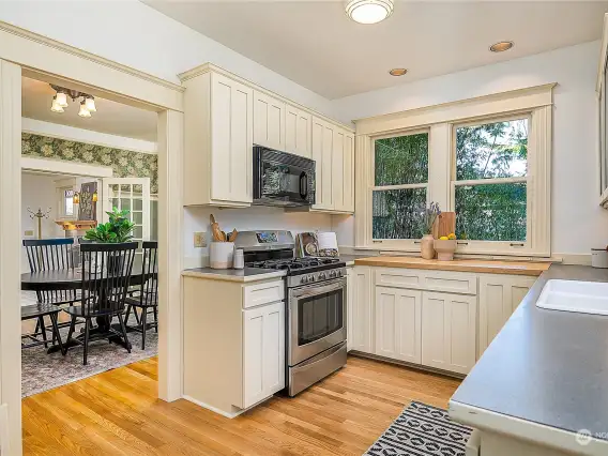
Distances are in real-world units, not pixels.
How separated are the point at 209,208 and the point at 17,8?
1.57m

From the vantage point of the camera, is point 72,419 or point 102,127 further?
point 102,127

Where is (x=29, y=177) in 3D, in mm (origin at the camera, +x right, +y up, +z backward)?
(-5240, 970, -7257)

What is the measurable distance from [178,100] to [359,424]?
2485 mm

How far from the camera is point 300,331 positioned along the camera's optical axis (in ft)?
8.94

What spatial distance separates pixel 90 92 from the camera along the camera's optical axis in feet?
7.52

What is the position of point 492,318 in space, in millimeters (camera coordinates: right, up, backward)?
(1441, -690, -2813)

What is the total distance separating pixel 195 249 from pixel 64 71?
136cm

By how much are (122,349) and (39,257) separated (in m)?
1.61

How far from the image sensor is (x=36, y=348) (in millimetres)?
3796

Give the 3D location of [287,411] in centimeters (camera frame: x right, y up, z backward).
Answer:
(-11, -121, -247)

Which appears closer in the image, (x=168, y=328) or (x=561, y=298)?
(x=561, y=298)

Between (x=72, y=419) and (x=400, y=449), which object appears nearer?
(x=400, y=449)

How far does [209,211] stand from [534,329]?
2399 millimetres

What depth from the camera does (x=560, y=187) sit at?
3.08 meters

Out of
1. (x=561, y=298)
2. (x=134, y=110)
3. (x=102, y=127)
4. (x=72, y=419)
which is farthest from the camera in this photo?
(x=102, y=127)

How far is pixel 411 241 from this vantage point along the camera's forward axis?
12.6ft

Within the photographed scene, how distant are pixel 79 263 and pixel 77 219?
2612 mm

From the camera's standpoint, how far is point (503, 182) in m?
3.37

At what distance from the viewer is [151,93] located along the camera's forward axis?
252 centimetres

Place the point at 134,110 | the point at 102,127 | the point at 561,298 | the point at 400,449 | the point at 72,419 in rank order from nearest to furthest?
the point at 561,298, the point at 400,449, the point at 72,419, the point at 134,110, the point at 102,127

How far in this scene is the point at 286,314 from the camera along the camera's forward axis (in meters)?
2.65

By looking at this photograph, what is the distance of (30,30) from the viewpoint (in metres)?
1.97
